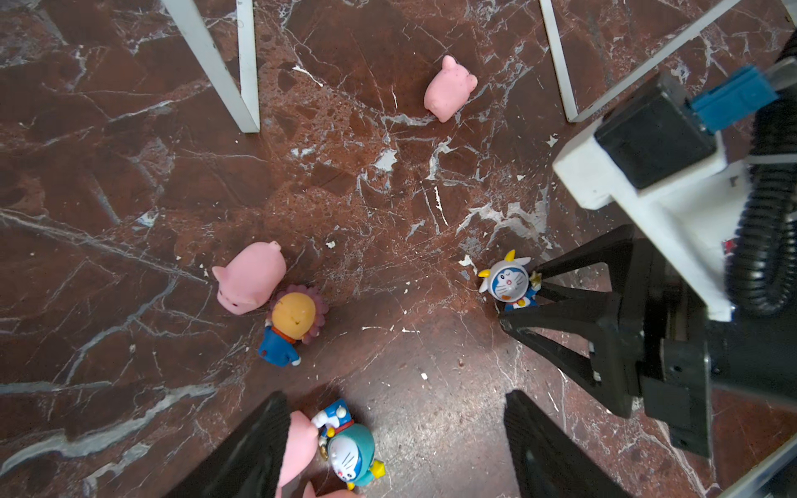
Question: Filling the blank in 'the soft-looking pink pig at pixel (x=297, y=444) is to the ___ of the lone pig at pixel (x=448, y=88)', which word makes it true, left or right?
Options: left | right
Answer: left

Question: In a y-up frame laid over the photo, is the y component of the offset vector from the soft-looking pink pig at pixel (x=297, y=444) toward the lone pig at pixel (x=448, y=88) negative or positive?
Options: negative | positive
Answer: positive

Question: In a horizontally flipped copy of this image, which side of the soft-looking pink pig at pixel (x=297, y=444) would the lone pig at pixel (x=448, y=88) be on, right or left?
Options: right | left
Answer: left

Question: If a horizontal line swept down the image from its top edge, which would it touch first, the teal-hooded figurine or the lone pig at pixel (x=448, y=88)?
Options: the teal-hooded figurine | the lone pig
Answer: the lone pig

